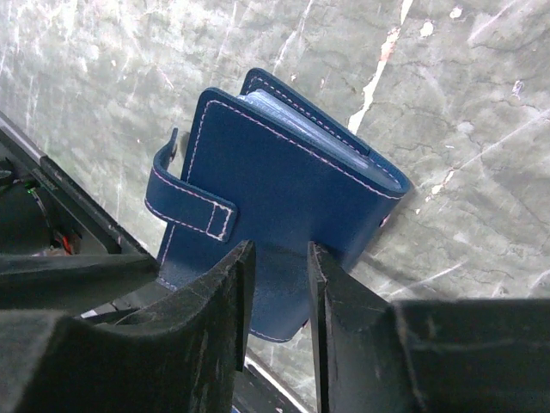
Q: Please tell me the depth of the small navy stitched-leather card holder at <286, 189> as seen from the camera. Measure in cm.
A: 13.6
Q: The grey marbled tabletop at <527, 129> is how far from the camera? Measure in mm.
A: 101
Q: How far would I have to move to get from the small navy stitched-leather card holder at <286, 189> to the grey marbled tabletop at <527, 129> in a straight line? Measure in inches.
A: 3.0
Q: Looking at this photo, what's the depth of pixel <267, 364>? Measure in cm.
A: 22.3
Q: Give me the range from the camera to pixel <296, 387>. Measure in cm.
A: 21.3
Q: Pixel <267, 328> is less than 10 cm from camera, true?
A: No
